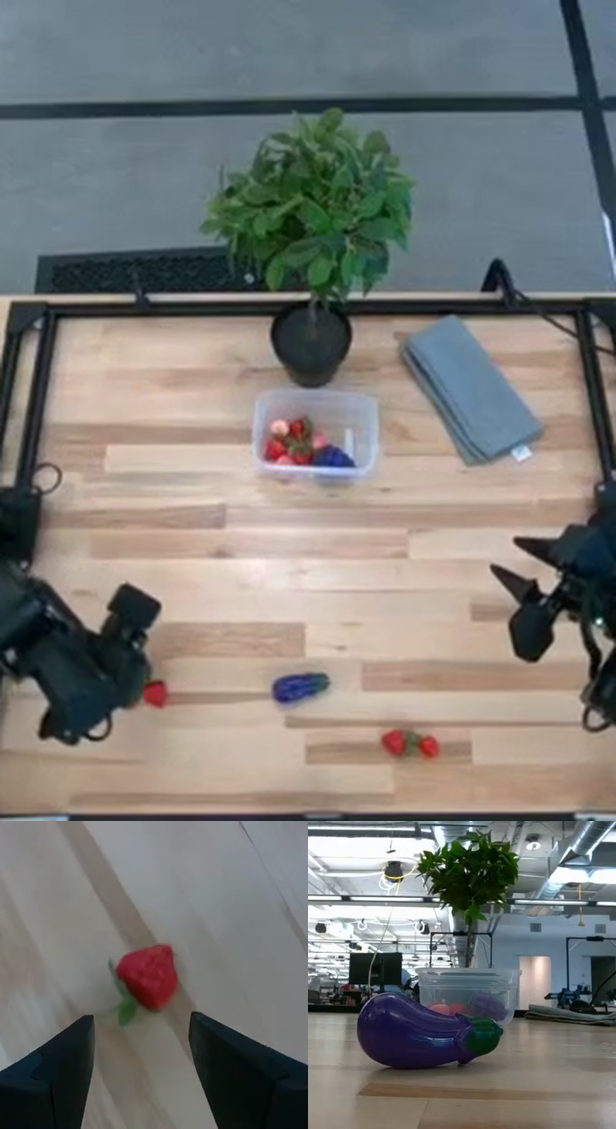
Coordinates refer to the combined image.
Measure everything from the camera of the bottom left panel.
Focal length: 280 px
I need the distance from the fingertips to the single strawberry near (148, 977).
A: 1 inch B: 2 inches
A
